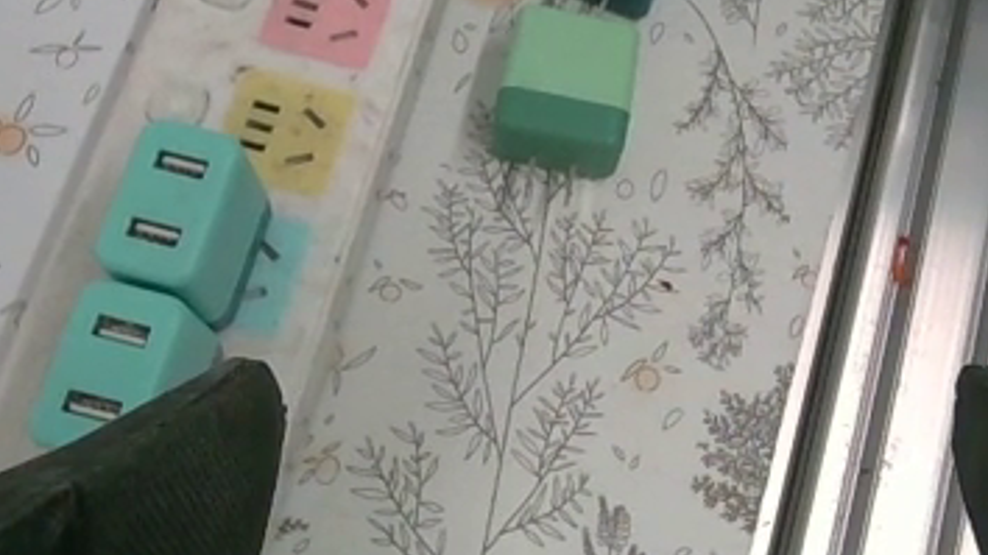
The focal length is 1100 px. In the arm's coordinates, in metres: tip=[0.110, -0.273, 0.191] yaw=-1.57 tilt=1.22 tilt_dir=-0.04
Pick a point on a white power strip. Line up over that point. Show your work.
White power strip: pixel (283, 43)
Spot straight below the gripper: (542, 522)
Offset right in the image ≈ -0.082 m
Offset up in the image ≈ 0.134 m
Image right, in the arm's axes = (cos(yaw), sin(yaw)) = (cos(-1.57), sin(-1.57)) = (0.001, -1.000)
Image up, in the arm's axes = (-sin(yaw), cos(yaw)) = (1.000, 0.001)
Move = offset right × image right + offset up × image up = -0.082 × (0.001, -1.000) + 0.134 × (1.000, 0.001) = (0.134, 0.082) m
New position = tip + move = (0.110, -0.273) + (0.134, 0.082) = (0.244, -0.191) m
Length of the move = √(0.134² + 0.082²) = 0.157 m
Lined up before the move (within 0.02 m)? 0.157 ≥ 0.02, so no
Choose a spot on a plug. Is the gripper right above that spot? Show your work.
Plug: pixel (132, 344)
Spot straight below the gripper: (542, 522)
Offset right in the image ≈ -0.098 m
Offset up in the image ≈ 0.030 m
Image right, in the arm's axes = (cos(yaw), sin(yaw)) = (cos(-1.57), sin(-1.57)) = (0.001, -1.000)
Image up, in the arm's axes = (-sin(yaw), cos(yaw)) = (1.000, 0.001)
Move = offset right × image right + offset up × image up = -0.098 × (0.001, -1.000) + 0.030 × (1.000, 0.001) = (0.030, 0.098) m
New position = tip + move = (0.110, -0.273) + (0.030, 0.098) = (0.140, -0.175) m
Length of the move = √(0.030² + 0.098²) = 0.102 m
Lined up (within 0.02 m)? 0.102 ≥ 0.02, so no
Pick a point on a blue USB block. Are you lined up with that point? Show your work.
Blue USB block: pixel (182, 230)
Spot straight below the gripper: (542, 522)
Offset right in the image ≈ -0.090 m
Offset up in the image ≈ 0.057 m
Image right, in the arm's axes = (cos(yaw), sin(yaw)) = (cos(-1.57), sin(-1.57)) = (0.001, -1.000)
Image up, in the arm's axes = (-sin(yaw), cos(yaw)) = (1.000, 0.001)
Move = offset right × image right + offset up × image up = -0.090 × (0.001, -1.000) + 0.057 × (1.000, 0.001) = (0.057, 0.090) m
New position = tip + move = (0.110, -0.273) + (0.057, 0.090) = (0.167, -0.183) m
Length of the move = √(0.057² + 0.090²) = 0.107 m
Lined up (within 0.02 m)? 0.107 ≥ 0.02, so no
